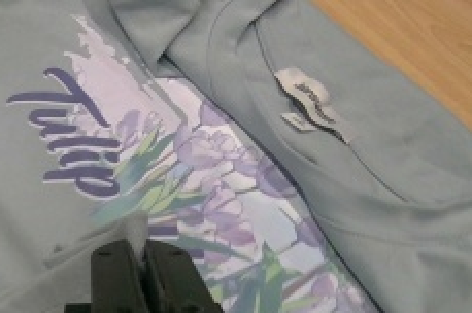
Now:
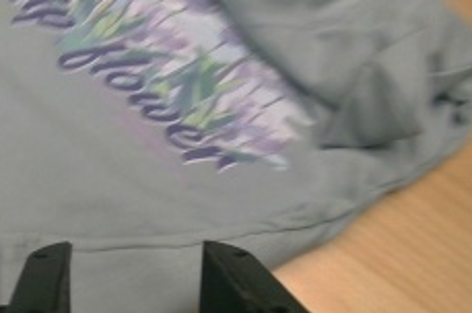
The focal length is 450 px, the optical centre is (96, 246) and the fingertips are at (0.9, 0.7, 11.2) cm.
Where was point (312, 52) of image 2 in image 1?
[413, 278]
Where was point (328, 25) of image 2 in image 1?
[436, 244]
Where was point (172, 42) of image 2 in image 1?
[234, 233]
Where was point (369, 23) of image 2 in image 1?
out of view
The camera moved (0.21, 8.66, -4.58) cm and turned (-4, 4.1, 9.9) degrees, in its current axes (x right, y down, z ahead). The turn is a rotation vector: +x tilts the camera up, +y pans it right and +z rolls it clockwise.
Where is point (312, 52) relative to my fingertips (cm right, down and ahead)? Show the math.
Same point in image 1: (413, 278)
Lens distortion: small
Corrected for the turn = (413, 278) rotated by (4, -4.1, -9.9) degrees = (366, 196)
Parallax in y = 196 - 52 = 144 px
Pixels from centre = 196 - 246 = -50 px
Depth = (focal length * move down - pixels from centre * move ahead) / parallax = (450 * 8.66 - (-50) * (-4.58)) / 144 = (3897 - 229) / 144 = 3668 / 144 = 25.5 cm
Right of the camera: about 12.4 cm
Down from the camera: about -11.1 cm
Offset = (right, down, depth) - fingertips = (12.4, -11.1, 25.5) - (0.9, 0.7, 11.2) = (11.5, -11.8, 14.3) cm
Between the fingers? no
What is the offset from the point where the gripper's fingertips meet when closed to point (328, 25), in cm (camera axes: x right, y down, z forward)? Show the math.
Same point in image 1: (436, 244)
Lens distortion: small
Corrected for the turn = (436, 244) rotated by (4, -4.1, -9.9) degrees = (382, 160)
Parallax in y = 160 - 25 = 135 px
Pixels from centre = 160 - 246 = -86 px
Depth = (focal length * move down - pixels from centre * move ahead) / parallax = (450 * 8.66 - (-86) * (-4.58)) / 135 = (3897 - 393.88) / 135 = 3503.12 / 135 = 25.9 cm
Right of the camera: about 13.5 cm
Down from the camera: about -12.9 cm
Offset = (right, down, depth) - fingertips = (13.5, -12.9, 25.9) - (0.9, 0.7, 11.2) = (12.6, -13.6, 14.7) cm
Between the fingers? no
